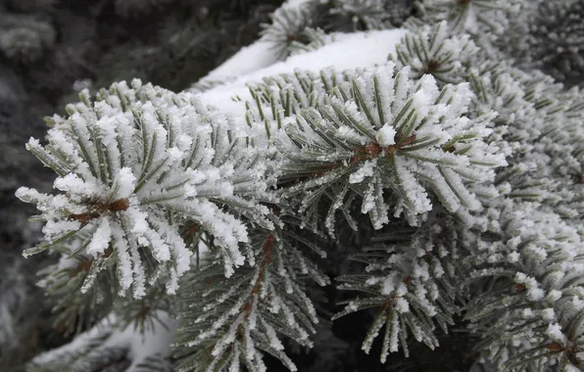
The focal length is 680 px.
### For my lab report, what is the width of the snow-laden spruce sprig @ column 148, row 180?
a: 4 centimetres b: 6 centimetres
b

